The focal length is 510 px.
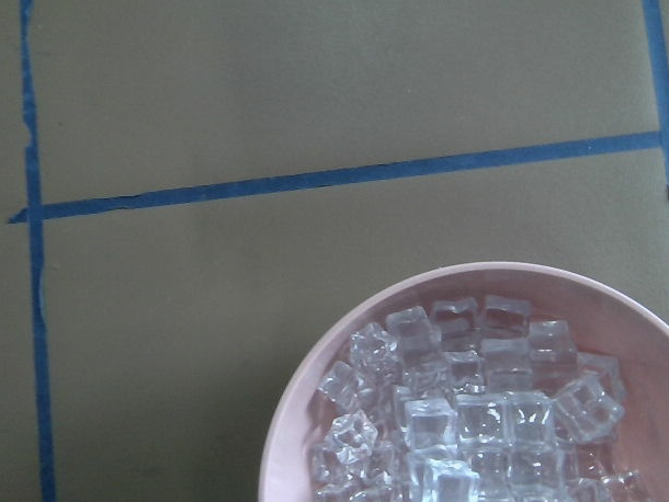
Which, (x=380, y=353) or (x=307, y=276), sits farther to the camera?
(x=307, y=276)

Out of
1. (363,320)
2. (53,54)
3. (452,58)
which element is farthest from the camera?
(53,54)

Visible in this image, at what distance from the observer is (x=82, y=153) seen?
0.336 metres

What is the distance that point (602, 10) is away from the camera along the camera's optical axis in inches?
12.38

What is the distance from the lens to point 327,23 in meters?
0.328

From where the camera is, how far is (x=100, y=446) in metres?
0.325

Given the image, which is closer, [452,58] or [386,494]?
[386,494]

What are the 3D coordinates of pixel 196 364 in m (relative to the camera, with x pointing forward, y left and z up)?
(0.323, 0.088, -0.072)

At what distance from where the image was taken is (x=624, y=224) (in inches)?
12.08

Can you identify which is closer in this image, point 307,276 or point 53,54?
point 307,276

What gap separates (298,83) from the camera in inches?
12.89

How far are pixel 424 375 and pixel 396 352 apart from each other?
1.9cm

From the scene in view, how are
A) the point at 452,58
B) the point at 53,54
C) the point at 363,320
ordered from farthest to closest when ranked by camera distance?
the point at 53,54, the point at 452,58, the point at 363,320

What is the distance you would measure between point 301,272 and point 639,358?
18.8cm

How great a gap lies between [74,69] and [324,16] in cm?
17.1

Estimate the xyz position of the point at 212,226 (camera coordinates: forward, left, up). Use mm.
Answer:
(327, 79, 16)

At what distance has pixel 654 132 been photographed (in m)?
0.308

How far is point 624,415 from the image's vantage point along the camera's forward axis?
0.842 feet

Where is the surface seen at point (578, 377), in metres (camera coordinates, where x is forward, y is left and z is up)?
(0.254, -0.122, -0.064)

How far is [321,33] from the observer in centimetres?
32.8

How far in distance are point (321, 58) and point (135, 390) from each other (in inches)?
9.66

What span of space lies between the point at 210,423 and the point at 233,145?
179 millimetres

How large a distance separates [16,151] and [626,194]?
15.51 inches
